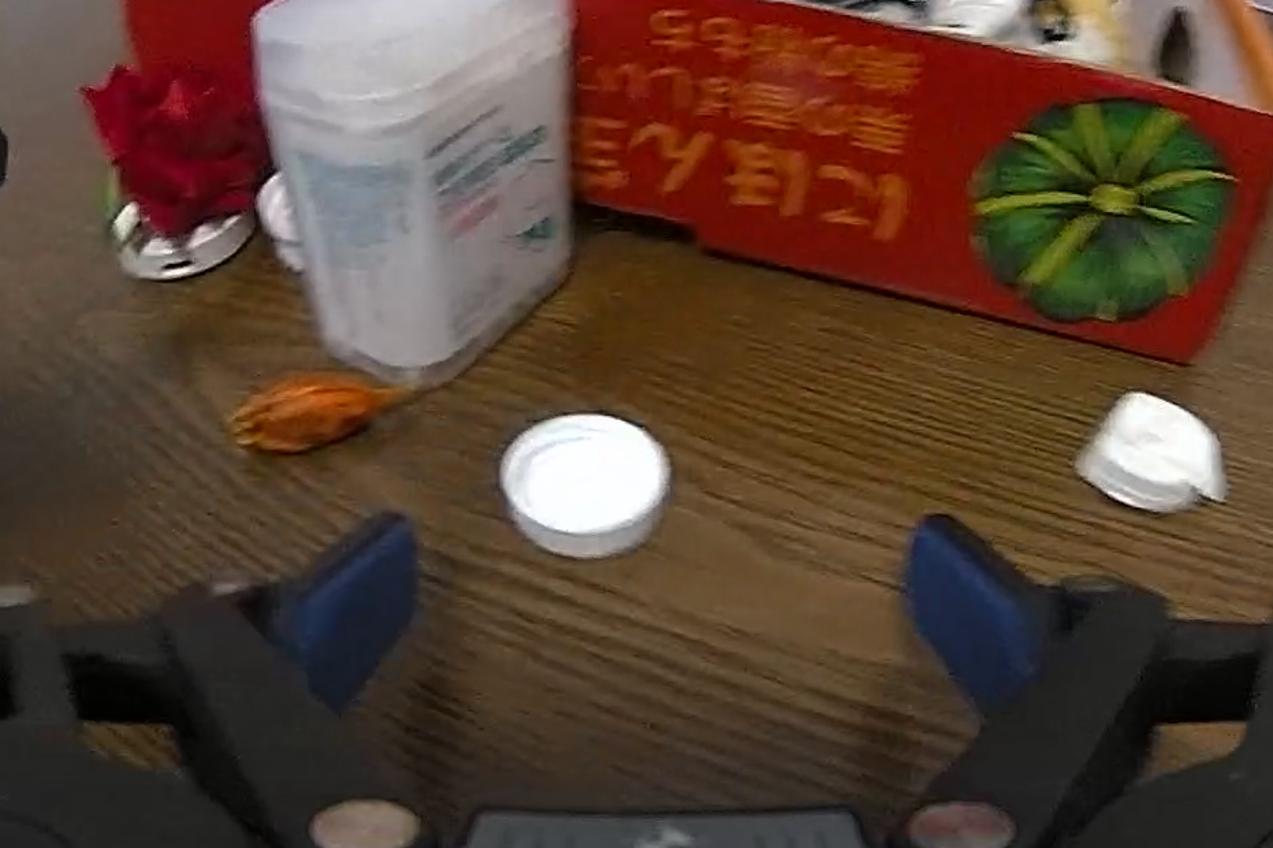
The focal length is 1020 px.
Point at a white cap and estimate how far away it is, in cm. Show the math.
Location: (584, 486)
Edge pixels: (502, 486), (667, 486)
Span in the image = 667 - 502 = 165 px
True span ~ 3.1 cm
Distance = focal length * true span / span in the image = 1020 * 3.1 / 165 = 19.2 cm
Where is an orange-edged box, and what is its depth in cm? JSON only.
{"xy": [1002, 183], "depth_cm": 22.0}
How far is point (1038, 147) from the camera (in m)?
0.211
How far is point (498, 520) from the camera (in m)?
0.193
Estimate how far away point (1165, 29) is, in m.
0.322
